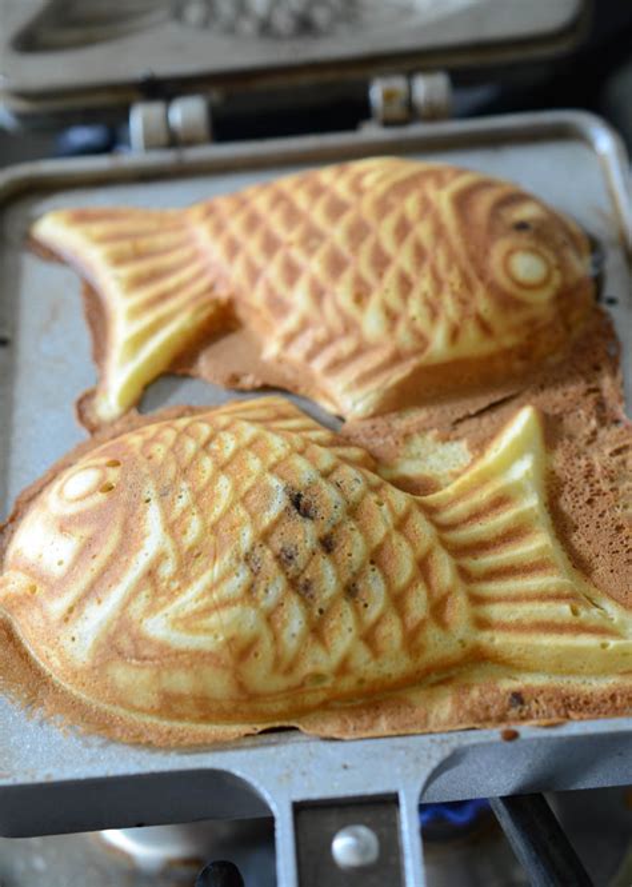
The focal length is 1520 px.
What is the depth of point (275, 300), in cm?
38.3
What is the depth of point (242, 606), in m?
0.319
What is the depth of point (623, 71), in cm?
51.8
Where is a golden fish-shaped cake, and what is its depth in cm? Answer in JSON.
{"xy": [328, 286], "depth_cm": 37.8}
